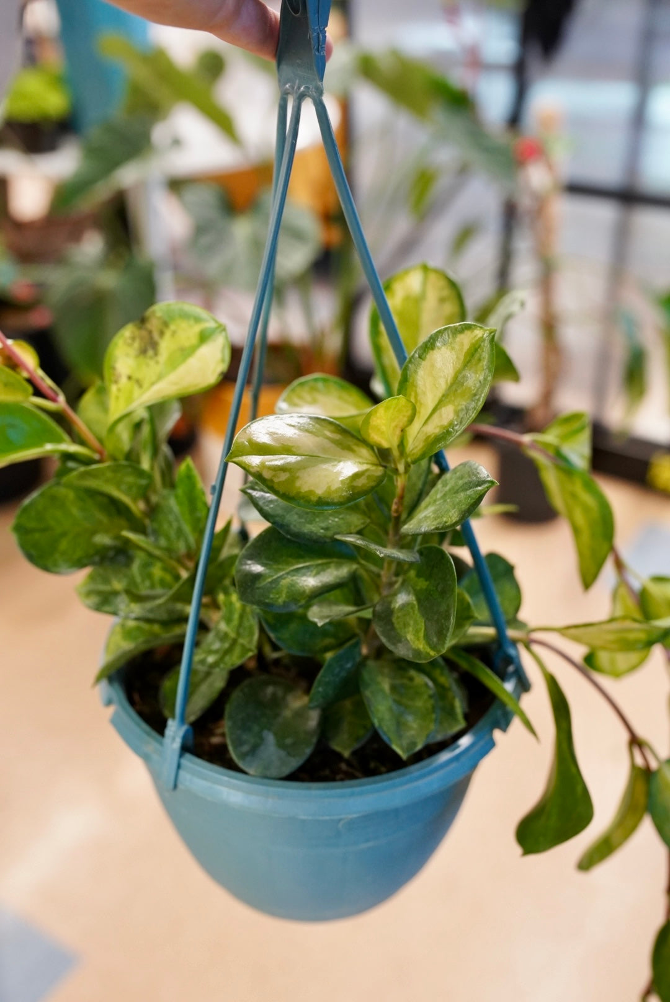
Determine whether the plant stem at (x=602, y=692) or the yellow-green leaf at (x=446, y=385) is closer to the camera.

the yellow-green leaf

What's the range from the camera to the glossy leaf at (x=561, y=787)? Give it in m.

0.565 metres

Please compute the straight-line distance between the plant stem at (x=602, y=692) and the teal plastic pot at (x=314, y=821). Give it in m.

0.143 metres

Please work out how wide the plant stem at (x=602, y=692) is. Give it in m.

0.003 metres

